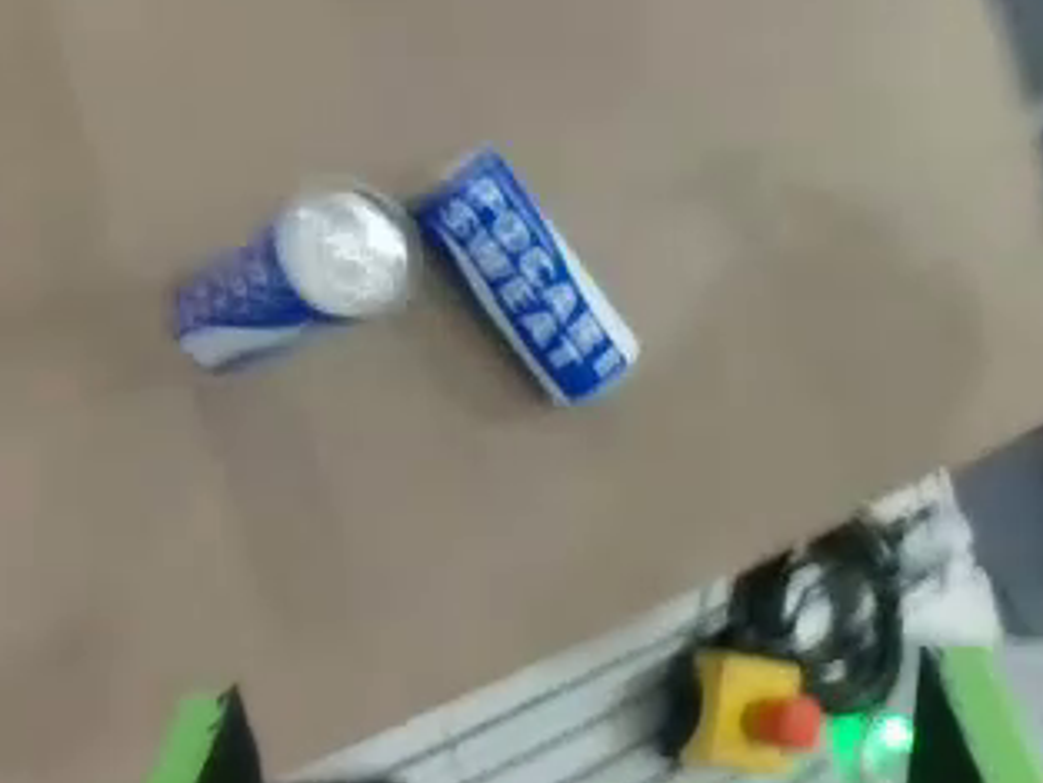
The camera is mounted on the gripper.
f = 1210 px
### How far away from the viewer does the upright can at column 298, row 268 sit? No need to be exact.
42 cm

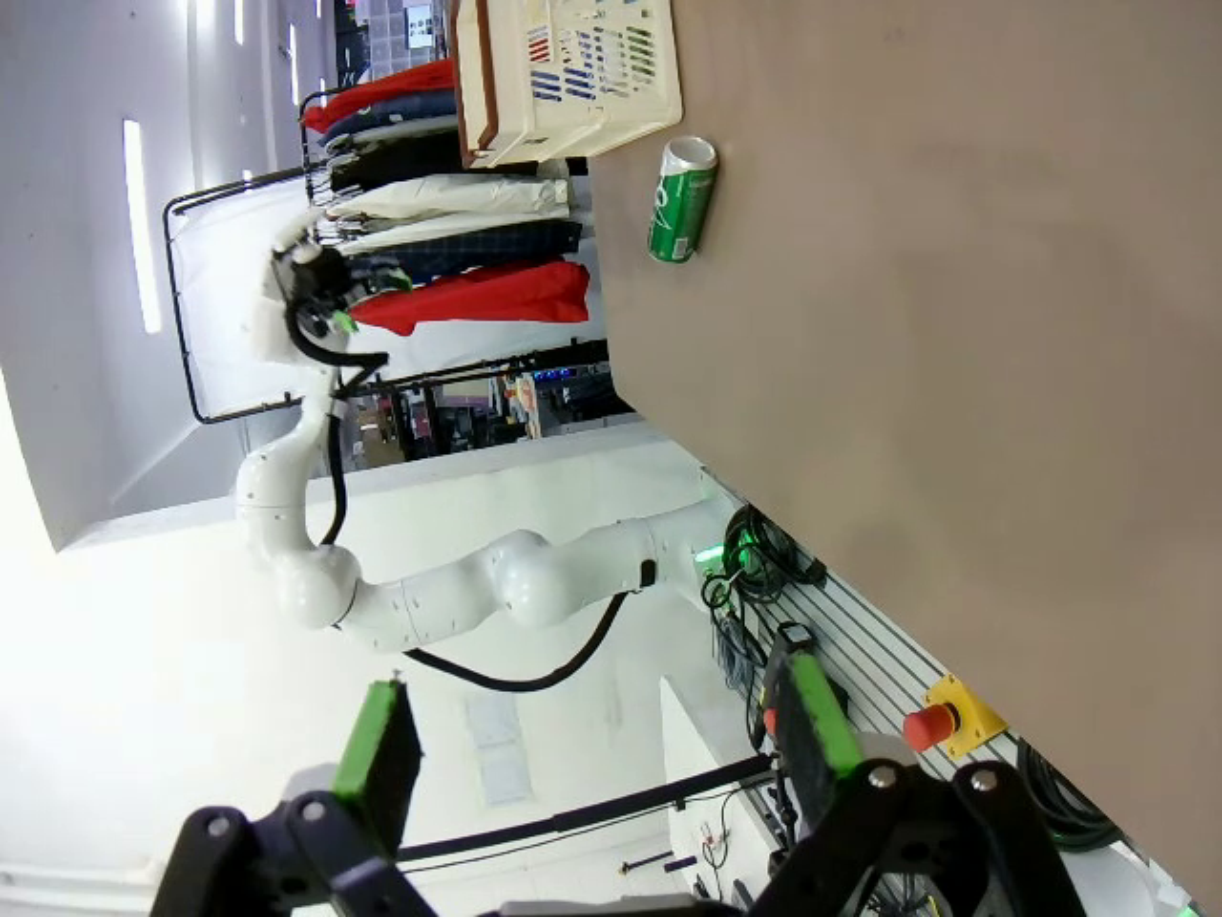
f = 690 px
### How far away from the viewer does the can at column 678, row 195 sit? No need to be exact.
63 cm

